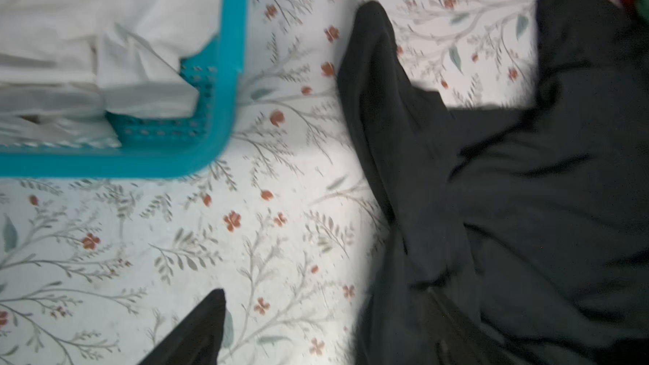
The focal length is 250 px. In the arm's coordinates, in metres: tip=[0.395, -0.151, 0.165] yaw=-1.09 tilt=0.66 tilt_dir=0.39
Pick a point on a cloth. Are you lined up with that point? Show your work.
Cloth: pixel (527, 209)
Where the gripper would land if lowered vertically: (310, 249)
Gap right in the picture ≈ 0.227 m
Gap up in the picture ≈ 0.034 m
Picture right, in the arm's axes = (cos(yaw), sin(yaw)) = (cos(-1.09), sin(-1.09)) = (0.462, -0.887)
Picture up, in the arm's axes = (-sin(yaw), cos(yaw)) = (0.887, 0.462)
Move = gap right × picture right + gap up × picture up = 0.227 × (0.462, -0.887) + 0.034 × (0.887, 0.462) = (0.135, -0.186) m
New position = tip + move = (0.395, -0.151) + (0.135, -0.186) = (0.530, -0.337) m
Length of the move = √(0.135² + (-0.186)²) = 0.230 m
Lined up (within 0.02 m)? 0.230 ≥ 0.02, so no
